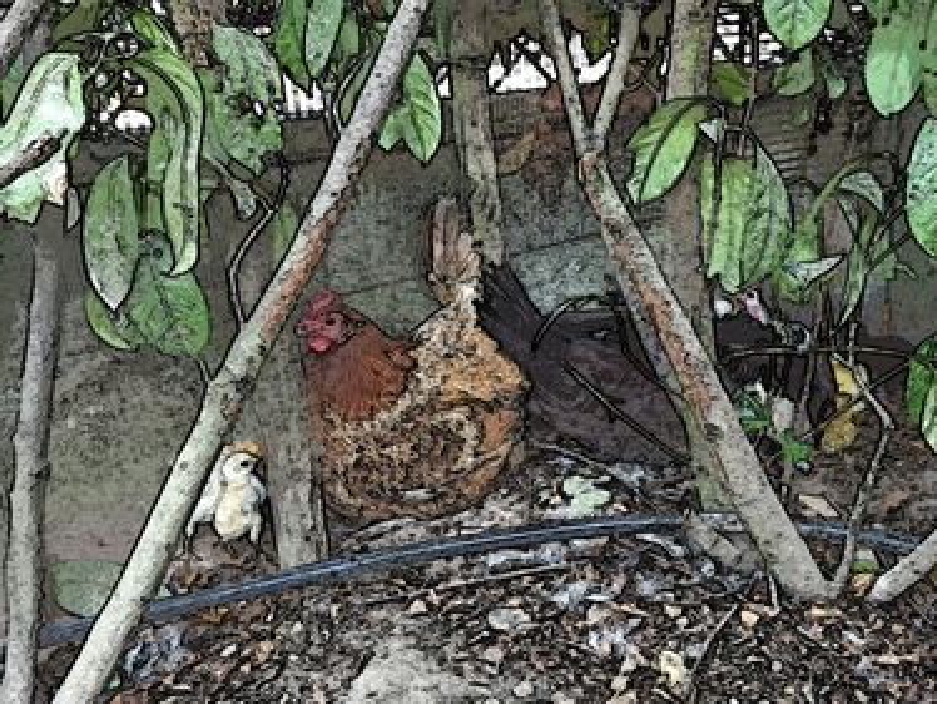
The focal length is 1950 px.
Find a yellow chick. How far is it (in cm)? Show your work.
Pixel: (231, 494)
Edge pixels: (221, 537), (246, 442)
Size in pixels = √((246 − 221)² + (537 − 442)²) = 98 px
Physical size ≈ 11.9 cm
Distance = focal length × physical size ÷ size in pixels = 1950 × 11.9 ÷ 98 = 236.8 cm
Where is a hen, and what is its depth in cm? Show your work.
Pixel: (412, 397)
Edge pixels: (392, 517), (447, 204)
Size in pixels = √((447 − 392)² + (517 − 204)²) = 318 px
Physical size ≈ 40.5 cm
Distance = focal length × physical size ÷ size in pixels = 1950 × 40.5 ÷ 318 = 248.3 cm
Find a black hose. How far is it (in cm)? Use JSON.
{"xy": [662, 524], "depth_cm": 239.7}
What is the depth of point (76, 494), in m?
2.478
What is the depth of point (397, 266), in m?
2.698
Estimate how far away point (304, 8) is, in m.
1.980
